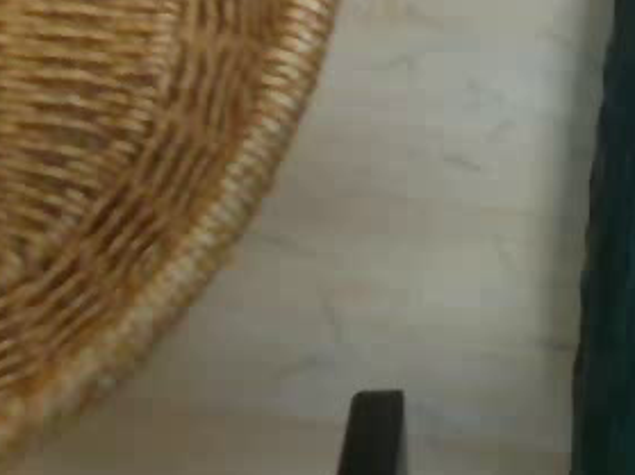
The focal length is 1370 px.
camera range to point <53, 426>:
10.0 inches
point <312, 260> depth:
12.9 inches
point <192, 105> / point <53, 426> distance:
3.9 inches
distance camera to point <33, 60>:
13.2 inches
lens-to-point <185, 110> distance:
12.8 inches
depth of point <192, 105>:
12.8 inches
